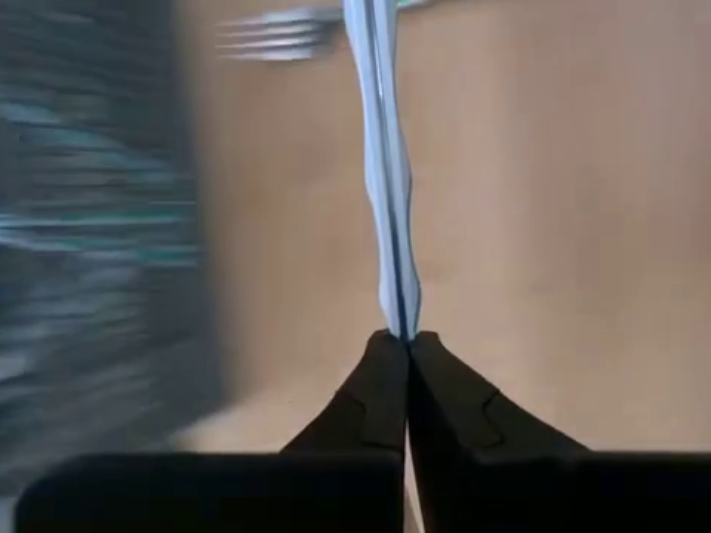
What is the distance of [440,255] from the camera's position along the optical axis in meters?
0.240

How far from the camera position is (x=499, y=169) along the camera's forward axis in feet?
0.715

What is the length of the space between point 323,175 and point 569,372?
0.162 meters

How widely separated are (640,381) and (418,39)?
184mm

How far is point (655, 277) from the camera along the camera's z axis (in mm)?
191

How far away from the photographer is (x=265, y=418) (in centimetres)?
32.8

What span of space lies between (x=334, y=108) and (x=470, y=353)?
14.8 cm

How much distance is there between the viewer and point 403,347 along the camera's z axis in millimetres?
93

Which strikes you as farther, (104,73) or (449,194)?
(104,73)

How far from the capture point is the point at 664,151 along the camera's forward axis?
7.18 inches

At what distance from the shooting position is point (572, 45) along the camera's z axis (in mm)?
194

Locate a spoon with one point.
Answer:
(387, 193)

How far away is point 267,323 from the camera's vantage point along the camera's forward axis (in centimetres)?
31.3

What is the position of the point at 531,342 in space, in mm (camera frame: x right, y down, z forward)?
(82, 36, 222)

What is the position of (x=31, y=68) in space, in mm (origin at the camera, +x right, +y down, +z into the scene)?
(-167, -102, 250)

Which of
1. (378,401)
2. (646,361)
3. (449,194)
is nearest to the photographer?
(378,401)

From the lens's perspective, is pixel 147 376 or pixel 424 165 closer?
pixel 424 165

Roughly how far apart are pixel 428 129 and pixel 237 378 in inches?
8.40
